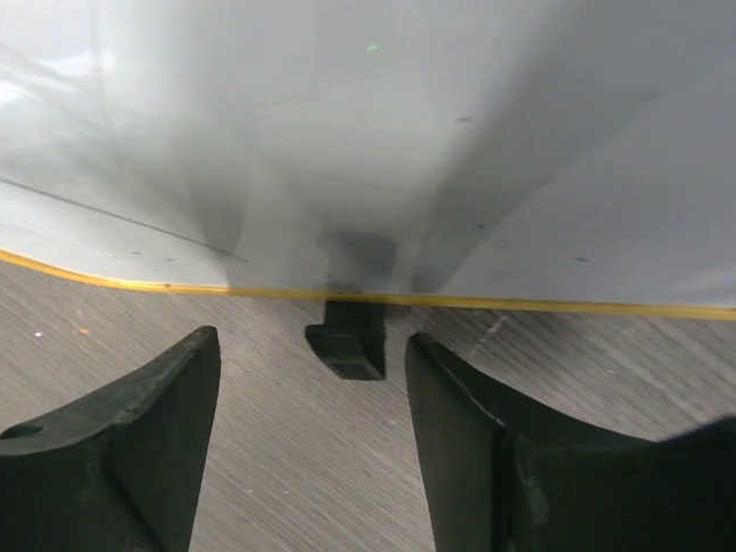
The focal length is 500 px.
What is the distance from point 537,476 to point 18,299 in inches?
8.61

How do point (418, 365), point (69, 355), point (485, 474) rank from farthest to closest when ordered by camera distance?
point (69, 355)
point (418, 365)
point (485, 474)

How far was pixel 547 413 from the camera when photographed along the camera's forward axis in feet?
0.290

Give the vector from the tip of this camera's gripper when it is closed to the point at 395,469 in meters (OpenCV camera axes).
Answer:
(0.027, 0.051, 0.034)

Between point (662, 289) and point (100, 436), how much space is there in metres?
0.124

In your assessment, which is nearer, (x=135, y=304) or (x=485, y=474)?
(x=485, y=474)

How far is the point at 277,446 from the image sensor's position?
19.4 cm

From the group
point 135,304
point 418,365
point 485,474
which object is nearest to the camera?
point 485,474

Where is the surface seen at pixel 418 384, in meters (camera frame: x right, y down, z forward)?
(0.013, 0.029, 0.135)

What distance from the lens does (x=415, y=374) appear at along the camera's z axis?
140 millimetres

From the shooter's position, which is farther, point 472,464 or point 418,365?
point 418,365

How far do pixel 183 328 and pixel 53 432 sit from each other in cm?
11.2

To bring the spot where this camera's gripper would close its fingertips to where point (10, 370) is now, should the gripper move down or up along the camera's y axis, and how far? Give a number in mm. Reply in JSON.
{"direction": "down", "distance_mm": 26}

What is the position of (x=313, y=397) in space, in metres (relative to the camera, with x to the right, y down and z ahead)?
(-0.020, 0.044, 0.177)

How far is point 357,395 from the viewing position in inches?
6.73

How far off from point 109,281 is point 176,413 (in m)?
0.096

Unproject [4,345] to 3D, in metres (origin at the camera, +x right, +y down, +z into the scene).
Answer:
(-0.171, 0.033, 0.217)

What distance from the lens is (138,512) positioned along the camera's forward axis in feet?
0.267

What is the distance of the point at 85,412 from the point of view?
82mm

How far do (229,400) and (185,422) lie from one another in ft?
0.270

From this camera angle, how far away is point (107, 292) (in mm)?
183

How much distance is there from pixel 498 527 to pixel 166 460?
0.064 meters

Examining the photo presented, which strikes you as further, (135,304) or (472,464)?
(135,304)

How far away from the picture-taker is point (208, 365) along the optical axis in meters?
0.134

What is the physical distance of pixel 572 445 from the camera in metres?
0.068

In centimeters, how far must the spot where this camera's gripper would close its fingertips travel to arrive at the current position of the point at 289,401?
4.5

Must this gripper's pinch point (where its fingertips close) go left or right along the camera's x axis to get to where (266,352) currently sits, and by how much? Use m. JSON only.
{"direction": "left", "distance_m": 0.019}
